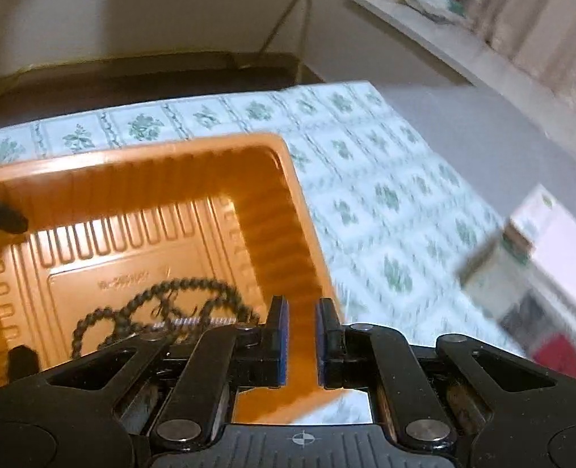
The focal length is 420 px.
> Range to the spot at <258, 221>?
roughly 0.31 meters
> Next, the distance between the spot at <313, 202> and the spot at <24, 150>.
roughly 0.32 meters
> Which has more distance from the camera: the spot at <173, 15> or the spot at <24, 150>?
the spot at <173, 15>
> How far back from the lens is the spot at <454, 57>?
roughly 1.26 meters
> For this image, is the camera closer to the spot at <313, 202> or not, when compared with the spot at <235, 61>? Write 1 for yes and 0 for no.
1
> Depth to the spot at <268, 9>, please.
roughly 1.44 meters
